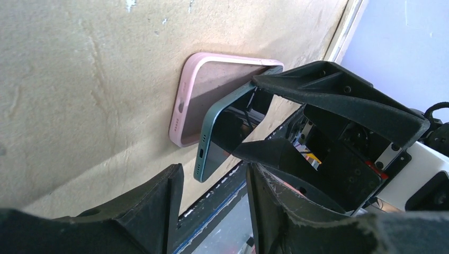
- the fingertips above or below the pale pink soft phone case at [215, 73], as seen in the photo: Below.
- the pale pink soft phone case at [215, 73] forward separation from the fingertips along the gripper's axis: 7.4 centimetres.
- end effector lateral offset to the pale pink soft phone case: Left by 0.2 centimetres.
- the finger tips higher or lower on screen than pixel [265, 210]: Higher.
